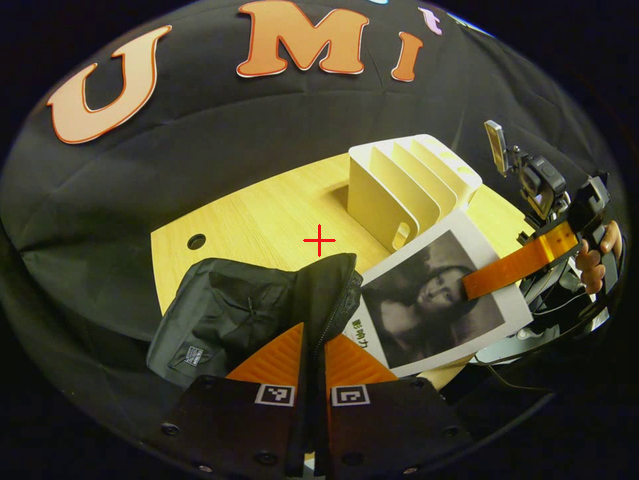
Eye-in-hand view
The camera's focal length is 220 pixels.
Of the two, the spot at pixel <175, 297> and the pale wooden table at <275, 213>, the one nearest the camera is the spot at pixel <175, 297>.
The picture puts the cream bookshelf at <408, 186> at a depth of forty-two centimetres.
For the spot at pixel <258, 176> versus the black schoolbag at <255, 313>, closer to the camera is the black schoolbag at <255, 313>.
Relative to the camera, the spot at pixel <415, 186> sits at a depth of forty centimetres.
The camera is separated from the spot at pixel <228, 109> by thirty-seven centimetres.
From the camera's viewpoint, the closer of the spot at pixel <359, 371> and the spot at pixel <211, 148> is the spot at pixel <359, 371>.
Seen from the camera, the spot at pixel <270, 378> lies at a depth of seven centimetres.
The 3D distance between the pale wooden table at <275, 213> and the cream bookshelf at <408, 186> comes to thirty-five centimetres.
